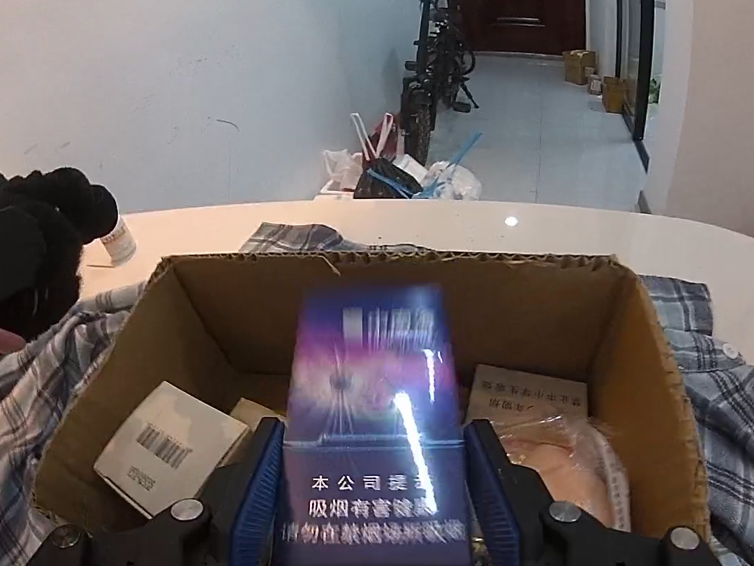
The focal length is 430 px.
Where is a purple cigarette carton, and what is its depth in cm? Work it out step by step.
Position in the image: (372, 410)
Opposite edges: (284, 430), (462, 427)
Size in the image = sqrt((462 - 284)^2 + (430 - 427)^2) = 178 px
True size: about 4.7 cm
Distance = focal length * true size / size in the image = 430 * 4.7 / 178 = 11.4 cm
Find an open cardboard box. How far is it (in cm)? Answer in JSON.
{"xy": [661, 340], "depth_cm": 11.6}
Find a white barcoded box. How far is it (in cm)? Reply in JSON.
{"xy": [169, 446], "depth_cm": 14.2}
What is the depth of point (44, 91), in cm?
53.6
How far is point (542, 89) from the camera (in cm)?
245.1
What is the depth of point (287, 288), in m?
0.18
